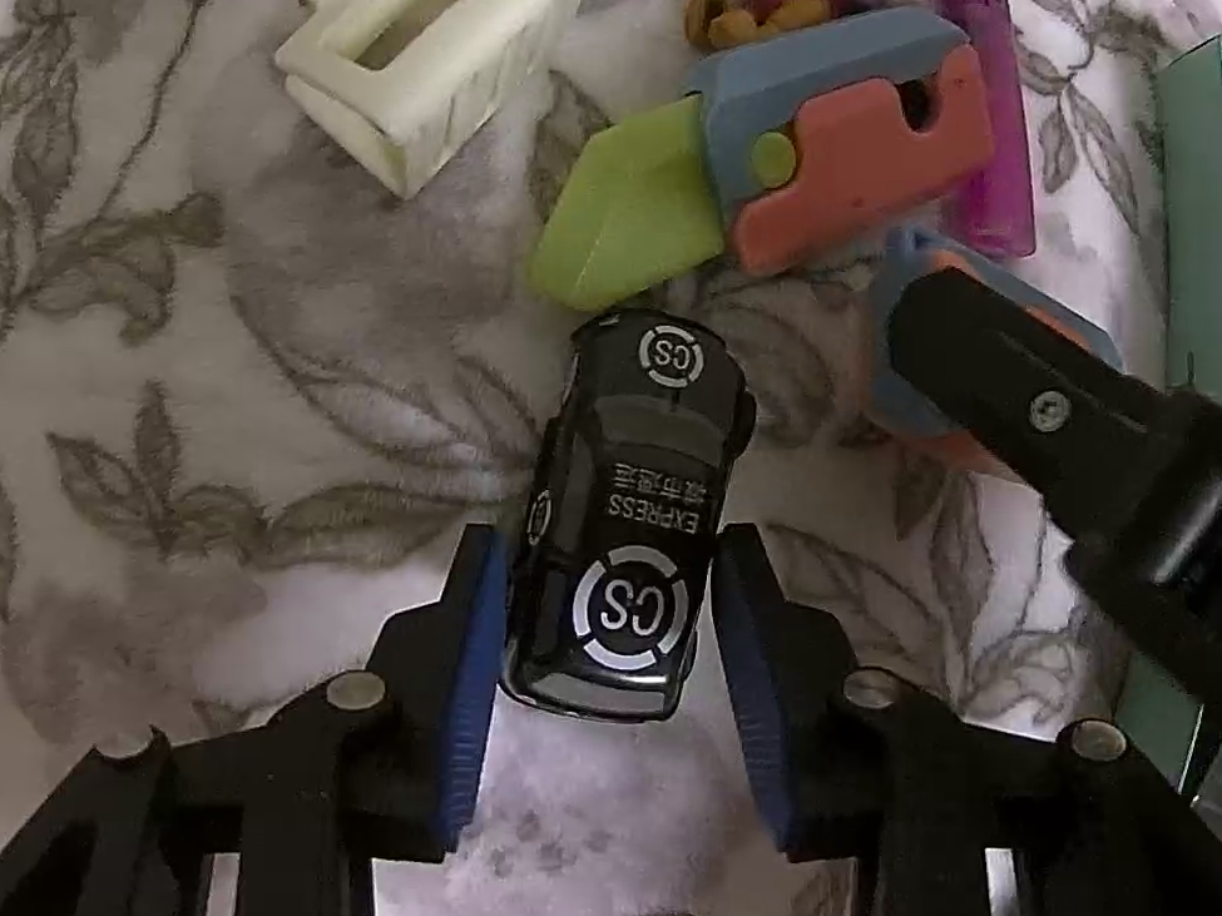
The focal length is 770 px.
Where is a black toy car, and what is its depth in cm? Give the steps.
Location: (651, 430)
Endpoints: (575, 715), (678, 318)
Span in the image = sqrt((678 - 575)**2 + (715 - 318)**2) = 410 px
Physical span ~ 6.9 cm
Depth = focal length * physical span / span in the image = 770 * 6.9 / 410 = 13.0 cm
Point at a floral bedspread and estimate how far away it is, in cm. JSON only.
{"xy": [44, 401], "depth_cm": 11.9}
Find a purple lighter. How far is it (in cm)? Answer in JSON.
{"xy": [992, 216], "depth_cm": 15.7}
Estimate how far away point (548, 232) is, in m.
0.131
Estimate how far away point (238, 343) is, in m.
0.129
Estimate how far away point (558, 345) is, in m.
0.141
